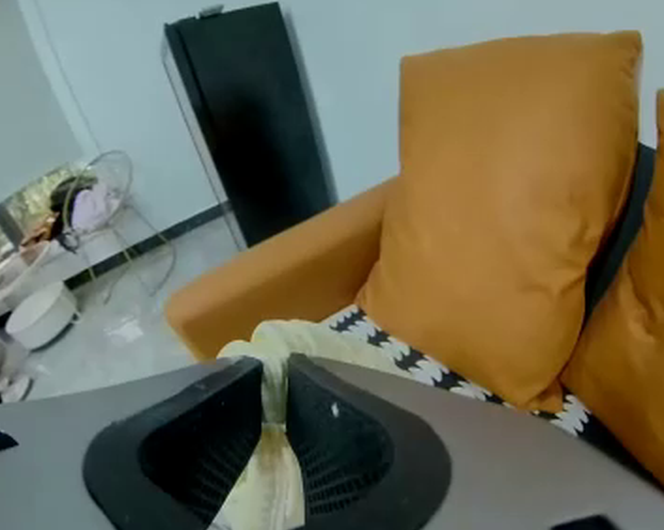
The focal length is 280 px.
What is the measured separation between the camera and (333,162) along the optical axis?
3.455ft

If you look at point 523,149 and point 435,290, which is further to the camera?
point 435,290

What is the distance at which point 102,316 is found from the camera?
1215 mm

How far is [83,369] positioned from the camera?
3.127 ft

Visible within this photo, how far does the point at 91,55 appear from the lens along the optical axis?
942 millimetres

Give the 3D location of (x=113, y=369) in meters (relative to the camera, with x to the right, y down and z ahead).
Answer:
(-0.883, 0.473, 0.953)

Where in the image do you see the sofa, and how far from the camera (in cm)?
[279, 260], 46.0 cm

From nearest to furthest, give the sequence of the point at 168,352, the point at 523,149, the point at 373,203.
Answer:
1. the point at 523,149
2. the point at 373,203
3. the point at 168,352

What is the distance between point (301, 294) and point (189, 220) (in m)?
1.555

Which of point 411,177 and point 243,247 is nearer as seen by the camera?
point 411,177

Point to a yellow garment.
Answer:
(268, 487)

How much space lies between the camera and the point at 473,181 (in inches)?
13.26

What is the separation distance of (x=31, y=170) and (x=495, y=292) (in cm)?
232.6

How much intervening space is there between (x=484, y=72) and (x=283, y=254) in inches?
15.93

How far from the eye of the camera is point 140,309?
48.50 inches

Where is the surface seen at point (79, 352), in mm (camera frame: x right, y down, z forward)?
(-1185, 475, 1034)

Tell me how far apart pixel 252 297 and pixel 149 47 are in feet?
5.348

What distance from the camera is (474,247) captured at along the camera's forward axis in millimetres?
340

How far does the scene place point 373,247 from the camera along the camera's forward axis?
52.4 cm
